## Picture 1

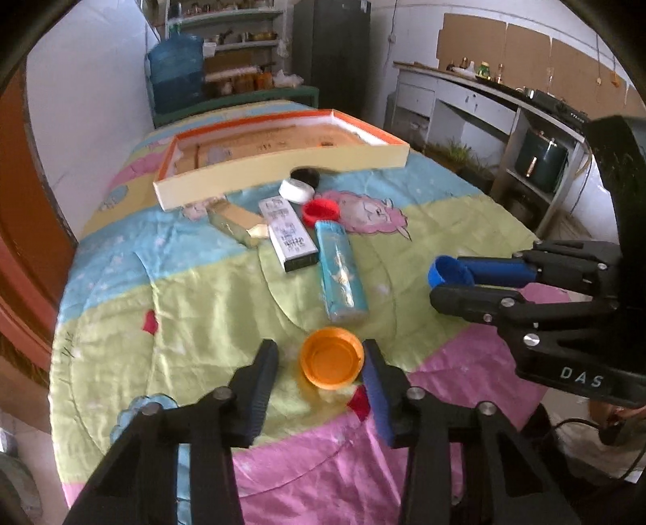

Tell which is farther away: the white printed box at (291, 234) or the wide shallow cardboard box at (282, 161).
the wide shallow cardboard box

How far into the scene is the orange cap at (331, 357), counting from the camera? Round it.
0.12 m

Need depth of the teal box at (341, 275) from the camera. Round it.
0.15 m

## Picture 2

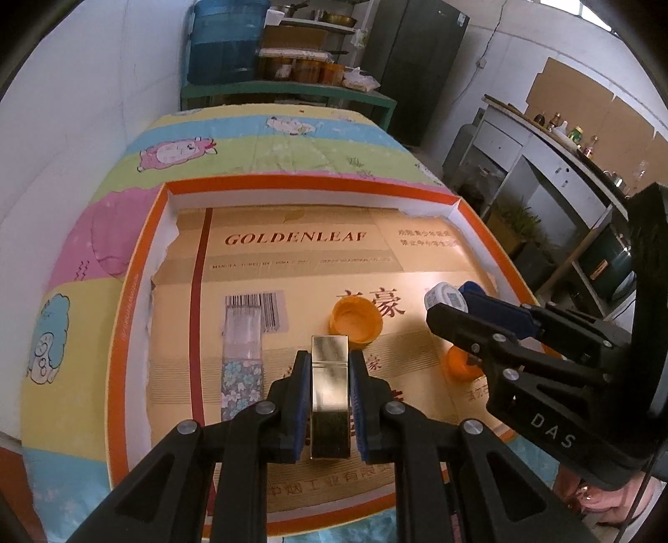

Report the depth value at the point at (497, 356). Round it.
0.09 m

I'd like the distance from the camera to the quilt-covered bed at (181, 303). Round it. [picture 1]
0.14 m

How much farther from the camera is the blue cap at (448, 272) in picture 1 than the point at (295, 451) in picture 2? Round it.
0.08 m

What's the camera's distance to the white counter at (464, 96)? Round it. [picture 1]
0.82 m

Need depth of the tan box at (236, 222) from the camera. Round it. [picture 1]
0.17 m

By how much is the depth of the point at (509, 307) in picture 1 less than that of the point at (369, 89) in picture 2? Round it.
0.68 m

